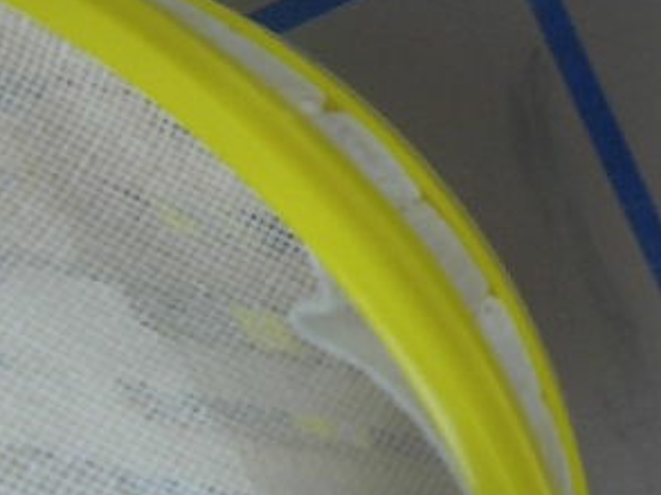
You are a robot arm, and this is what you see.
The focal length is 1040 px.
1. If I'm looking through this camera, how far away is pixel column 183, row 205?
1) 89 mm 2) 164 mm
2) 164 mm
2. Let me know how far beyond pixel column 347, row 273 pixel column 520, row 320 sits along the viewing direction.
30 mm.
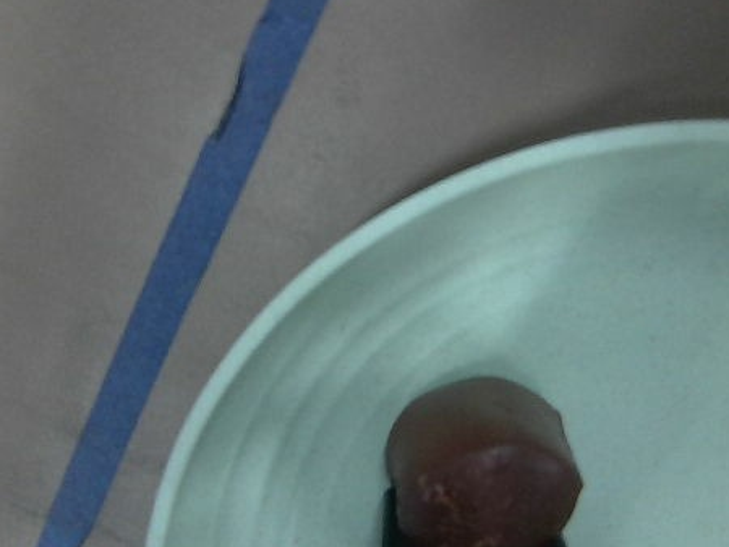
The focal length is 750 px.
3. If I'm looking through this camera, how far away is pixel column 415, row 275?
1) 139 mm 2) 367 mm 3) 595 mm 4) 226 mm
1) 139 mm
